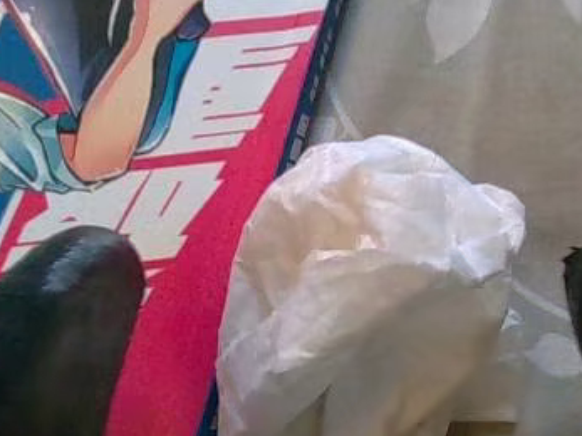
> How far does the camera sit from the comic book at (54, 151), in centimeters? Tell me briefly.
Along the camera's viewing axis, the comic book at (54, 151) is 14.2 centimeters out.
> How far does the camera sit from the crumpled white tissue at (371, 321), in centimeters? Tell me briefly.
Along the camera's viewing axis, the crumpled white tissue at (371, 321) is 8.9 centimeters out.
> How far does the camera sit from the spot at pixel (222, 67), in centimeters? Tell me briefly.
Along the camera's viewing axis, the spot at pixel (222, 67) is 14.7 centimeters out.
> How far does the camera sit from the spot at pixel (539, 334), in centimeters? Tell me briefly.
Along the camera's viewing axis, the spot at pixel (539, 334) is 12.6 centimeters out.
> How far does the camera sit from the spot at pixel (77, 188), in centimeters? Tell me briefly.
Along the camera's viewing axis, the spot at pixel (77, 188) is 14.0 centimeters out.
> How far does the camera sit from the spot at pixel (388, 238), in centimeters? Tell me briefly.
Along the camera's viewing axis, the spot at pixel (388, 238) is 8.9 centimeters out.
